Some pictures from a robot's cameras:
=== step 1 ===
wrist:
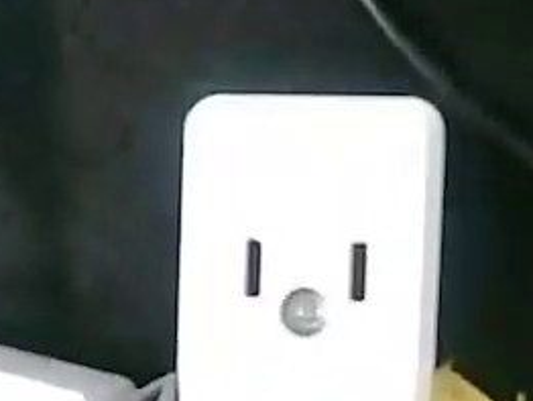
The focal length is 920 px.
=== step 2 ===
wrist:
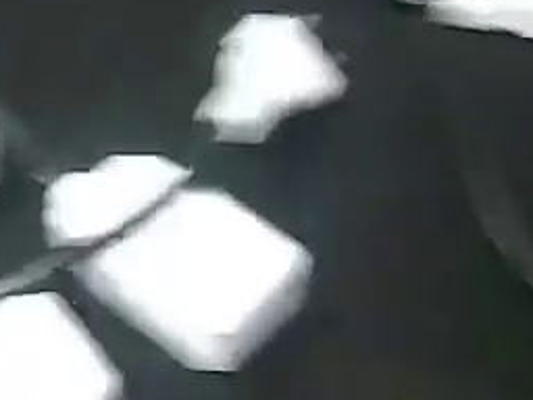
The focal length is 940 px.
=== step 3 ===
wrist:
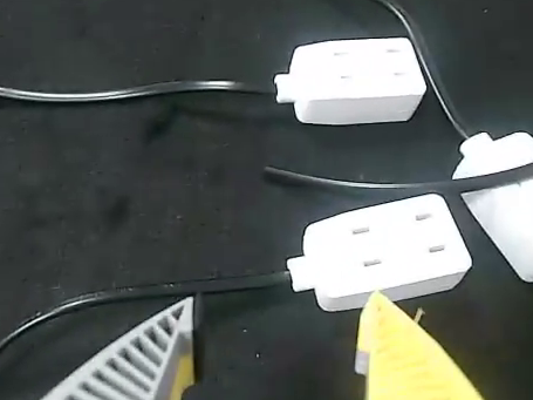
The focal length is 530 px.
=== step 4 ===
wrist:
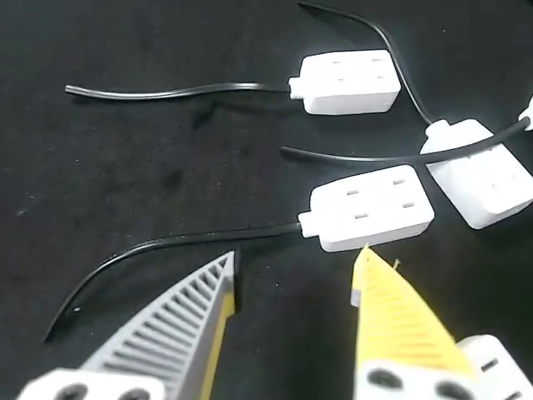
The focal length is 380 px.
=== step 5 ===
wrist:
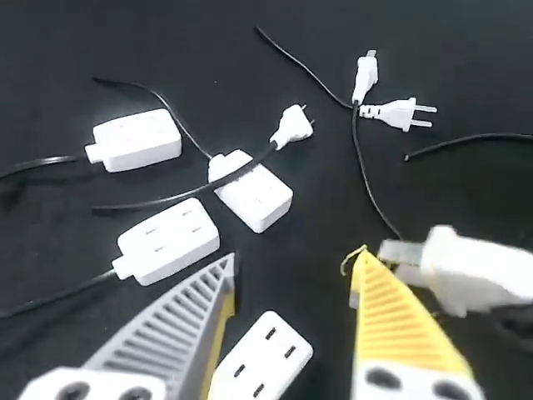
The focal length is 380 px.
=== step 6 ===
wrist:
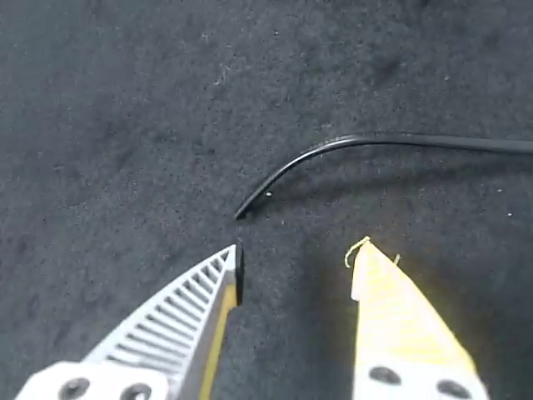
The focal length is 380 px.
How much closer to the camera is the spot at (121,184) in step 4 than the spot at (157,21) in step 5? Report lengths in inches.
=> 4.9
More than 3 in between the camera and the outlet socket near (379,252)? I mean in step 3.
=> Yep.
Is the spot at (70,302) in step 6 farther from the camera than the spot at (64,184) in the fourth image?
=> Nope.
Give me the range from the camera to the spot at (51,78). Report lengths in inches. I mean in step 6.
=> 8.1
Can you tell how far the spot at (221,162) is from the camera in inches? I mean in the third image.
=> 8.5
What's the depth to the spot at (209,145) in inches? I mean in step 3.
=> 8.6
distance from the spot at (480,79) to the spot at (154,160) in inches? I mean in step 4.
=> 7.6
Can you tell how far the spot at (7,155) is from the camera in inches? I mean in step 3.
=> 8.4
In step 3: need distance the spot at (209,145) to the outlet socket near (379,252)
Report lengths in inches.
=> 3.3
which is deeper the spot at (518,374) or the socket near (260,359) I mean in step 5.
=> spot at (518,374)
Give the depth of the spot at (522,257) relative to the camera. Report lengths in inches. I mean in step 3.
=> 7.5
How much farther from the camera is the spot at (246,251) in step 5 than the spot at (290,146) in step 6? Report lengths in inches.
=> 2.4
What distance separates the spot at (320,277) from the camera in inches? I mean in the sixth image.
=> 5.8
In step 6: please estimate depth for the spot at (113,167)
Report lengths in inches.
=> 7.2
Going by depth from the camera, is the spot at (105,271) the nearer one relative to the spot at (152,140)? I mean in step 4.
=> Yep.
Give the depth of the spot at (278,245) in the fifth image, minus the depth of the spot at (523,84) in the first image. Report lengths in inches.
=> 4.3
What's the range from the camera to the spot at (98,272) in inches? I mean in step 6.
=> 6.6
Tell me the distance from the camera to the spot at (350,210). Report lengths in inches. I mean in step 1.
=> 4.2
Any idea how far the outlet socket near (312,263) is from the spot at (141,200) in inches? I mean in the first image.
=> 1.3
